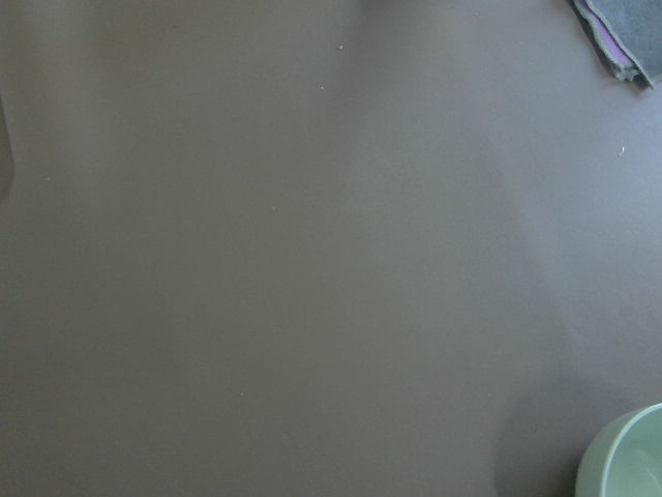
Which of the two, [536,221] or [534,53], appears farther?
[534,53]

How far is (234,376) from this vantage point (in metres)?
0.308

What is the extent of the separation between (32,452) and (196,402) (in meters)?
0.093

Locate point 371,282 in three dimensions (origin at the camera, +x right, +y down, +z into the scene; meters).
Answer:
(0.029, 0.022, 0.345)

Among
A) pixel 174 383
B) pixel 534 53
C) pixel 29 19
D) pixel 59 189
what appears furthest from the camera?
pixel 534 53

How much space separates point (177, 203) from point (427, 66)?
0.788 feet

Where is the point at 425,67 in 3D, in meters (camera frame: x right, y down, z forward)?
(0.081, -0.157, 0.412)

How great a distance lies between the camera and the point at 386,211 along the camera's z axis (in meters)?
0.364

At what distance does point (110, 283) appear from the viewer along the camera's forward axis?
1.019 ft

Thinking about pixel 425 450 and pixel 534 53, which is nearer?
pixel 425 450

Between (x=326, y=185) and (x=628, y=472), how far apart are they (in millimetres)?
293

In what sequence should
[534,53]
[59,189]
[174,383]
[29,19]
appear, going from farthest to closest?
[534,53] > [29,19] > [59,189] > [174,383]

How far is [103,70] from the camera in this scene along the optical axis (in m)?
0.353

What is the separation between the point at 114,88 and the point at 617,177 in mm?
416

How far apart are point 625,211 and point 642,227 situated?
20mm

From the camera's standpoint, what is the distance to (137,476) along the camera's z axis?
0.923 feet

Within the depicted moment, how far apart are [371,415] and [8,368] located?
22.4 centimetres

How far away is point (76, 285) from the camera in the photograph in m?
0.306

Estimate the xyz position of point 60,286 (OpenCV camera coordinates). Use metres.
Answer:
(-0.171, 0.022, 0.304)

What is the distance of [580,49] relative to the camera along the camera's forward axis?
455 mm

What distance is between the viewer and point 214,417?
0.980 ft

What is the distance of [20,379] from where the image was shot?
0.284m

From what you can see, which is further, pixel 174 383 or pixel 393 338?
pixel 393 338
